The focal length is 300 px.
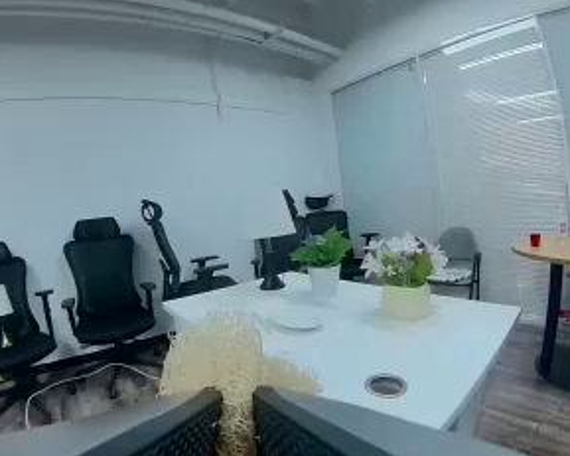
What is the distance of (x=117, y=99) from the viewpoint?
207.9cm

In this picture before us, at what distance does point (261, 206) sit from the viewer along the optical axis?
3.255 ft

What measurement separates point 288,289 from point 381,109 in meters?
2.485

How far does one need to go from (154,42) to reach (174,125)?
815mm

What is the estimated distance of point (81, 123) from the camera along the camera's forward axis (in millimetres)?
1908

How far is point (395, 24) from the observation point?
251.6 centimetres

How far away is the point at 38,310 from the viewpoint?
1.633 meters

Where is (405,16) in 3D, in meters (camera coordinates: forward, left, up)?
(2.421, -1.159, 1.959)

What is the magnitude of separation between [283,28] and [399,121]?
53.69 inches

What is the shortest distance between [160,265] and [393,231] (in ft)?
7.170

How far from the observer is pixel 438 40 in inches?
88.52

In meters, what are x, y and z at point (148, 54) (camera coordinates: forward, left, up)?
(2.244, 1.148, 1.544)

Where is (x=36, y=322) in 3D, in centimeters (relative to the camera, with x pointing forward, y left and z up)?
(154.3, 166.9, -63.5)

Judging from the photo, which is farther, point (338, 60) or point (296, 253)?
point (338, 60)

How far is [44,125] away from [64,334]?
5.172 feet

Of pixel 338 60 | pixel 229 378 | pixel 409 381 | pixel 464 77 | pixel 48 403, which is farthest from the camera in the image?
pixel 338 60

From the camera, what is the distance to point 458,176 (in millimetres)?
2352

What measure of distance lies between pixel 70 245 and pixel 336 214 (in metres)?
2.449

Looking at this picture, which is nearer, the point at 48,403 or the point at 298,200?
the point at 48,403

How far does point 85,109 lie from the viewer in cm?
192.7

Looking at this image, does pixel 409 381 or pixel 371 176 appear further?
pixel 371 176

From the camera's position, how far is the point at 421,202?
8.680 feet

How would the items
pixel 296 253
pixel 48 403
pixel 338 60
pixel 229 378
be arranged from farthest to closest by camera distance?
pixel 338 60 → pixel 48 403 → pixel 296 253 → pixel 229 378
